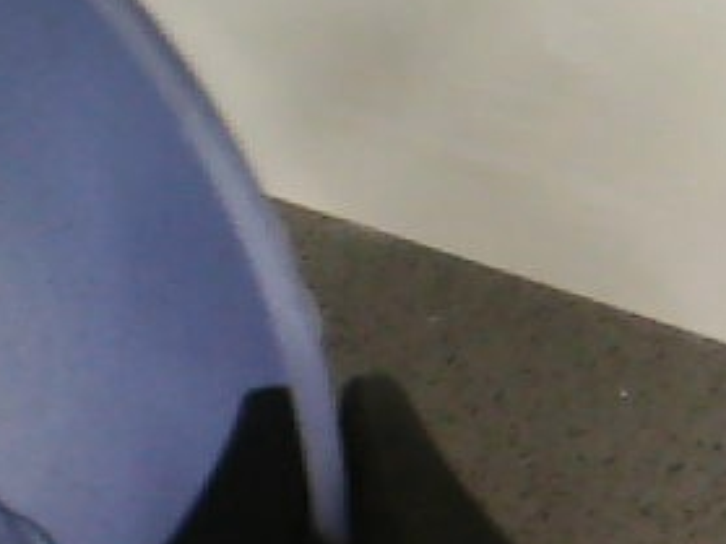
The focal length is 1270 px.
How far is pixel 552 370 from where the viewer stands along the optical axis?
1.291 feet

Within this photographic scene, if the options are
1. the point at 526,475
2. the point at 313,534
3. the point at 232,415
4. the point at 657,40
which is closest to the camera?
the point at 313,534

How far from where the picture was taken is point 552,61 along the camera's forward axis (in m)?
0.343

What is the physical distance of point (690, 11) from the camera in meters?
0.316

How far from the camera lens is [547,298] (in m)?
0.406

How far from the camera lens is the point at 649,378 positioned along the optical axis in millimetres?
399

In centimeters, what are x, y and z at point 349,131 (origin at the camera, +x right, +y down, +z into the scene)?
(-0.4, -4.3, 38.7)

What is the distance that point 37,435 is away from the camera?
0.169 metres

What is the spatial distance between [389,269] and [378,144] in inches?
1.56

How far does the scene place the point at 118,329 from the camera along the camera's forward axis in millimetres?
164

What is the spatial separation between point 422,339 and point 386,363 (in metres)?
0.014

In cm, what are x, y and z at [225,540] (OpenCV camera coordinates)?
(-0.9, 1.8, 8.8)

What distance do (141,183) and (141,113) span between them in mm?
15

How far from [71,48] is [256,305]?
0.122ft

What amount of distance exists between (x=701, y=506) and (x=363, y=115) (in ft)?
0.491

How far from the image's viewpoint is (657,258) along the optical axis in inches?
15.91

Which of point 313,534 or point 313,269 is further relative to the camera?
point 313,269

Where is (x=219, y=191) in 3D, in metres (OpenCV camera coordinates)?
(-0.017, -0.010, 0.153)

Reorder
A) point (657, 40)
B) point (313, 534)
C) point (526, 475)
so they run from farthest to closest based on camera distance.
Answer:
point (526, 475) > point (657, 40) > point (313, 534)

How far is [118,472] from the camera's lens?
0.163 metres

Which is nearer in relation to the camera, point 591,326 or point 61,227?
point 61,227

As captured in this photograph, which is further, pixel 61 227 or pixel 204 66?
pixel 204 66
